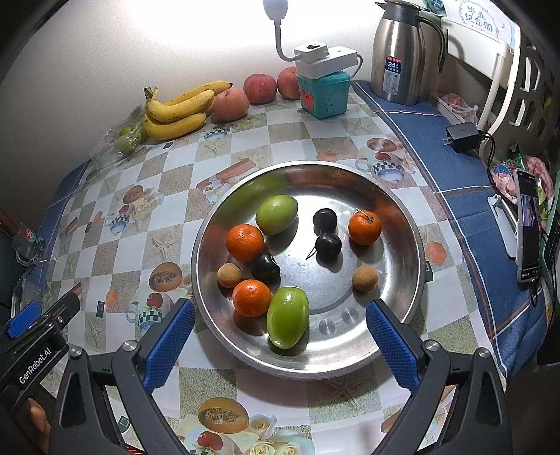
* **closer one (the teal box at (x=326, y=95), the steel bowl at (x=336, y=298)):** steel bowl
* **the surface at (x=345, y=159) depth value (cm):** 29.0
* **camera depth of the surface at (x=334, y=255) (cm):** 21.4
